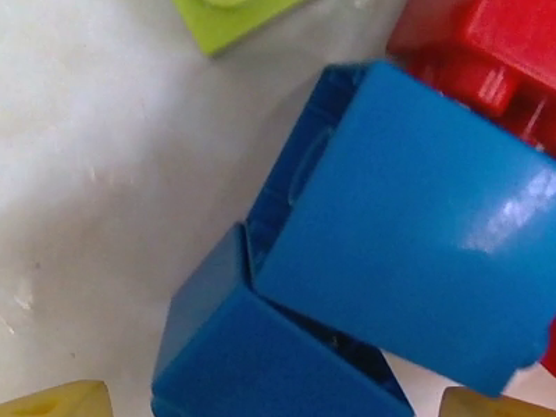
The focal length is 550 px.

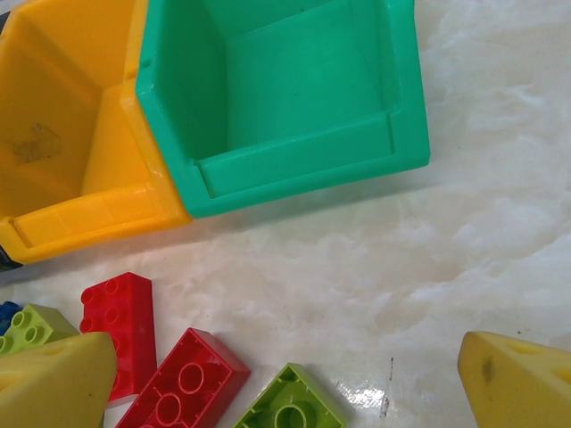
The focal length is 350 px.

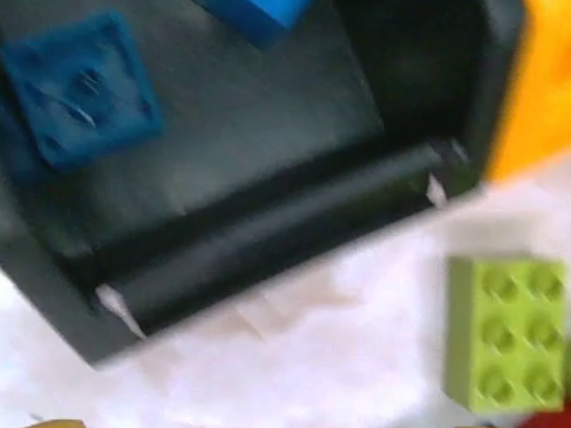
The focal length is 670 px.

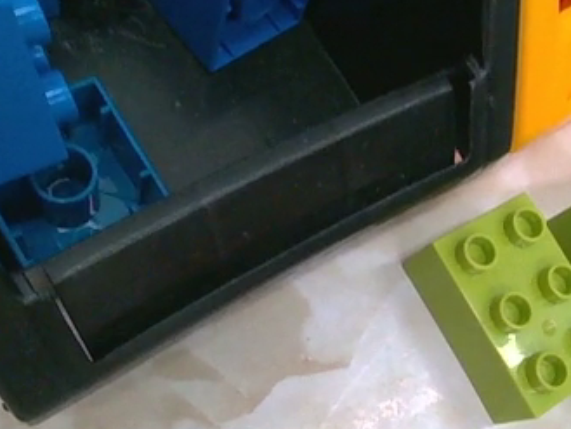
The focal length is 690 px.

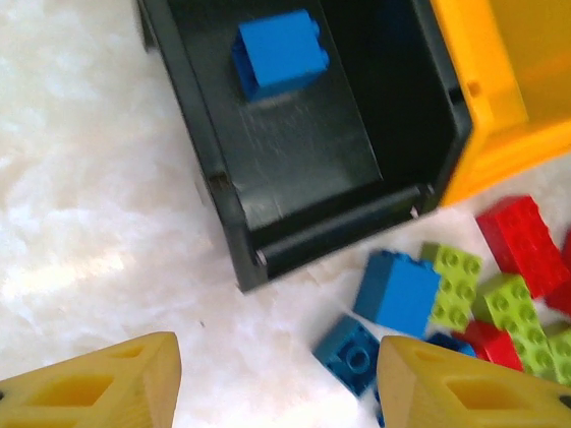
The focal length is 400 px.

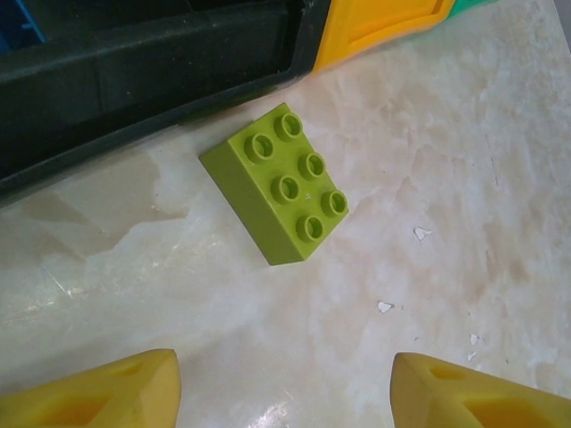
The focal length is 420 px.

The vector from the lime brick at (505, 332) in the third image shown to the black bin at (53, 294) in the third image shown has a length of 137 millimetres.
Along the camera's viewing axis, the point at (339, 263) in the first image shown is 68 millimetres out.
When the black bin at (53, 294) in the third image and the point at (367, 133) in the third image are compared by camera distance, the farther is the point at (367, 133) in the third image.
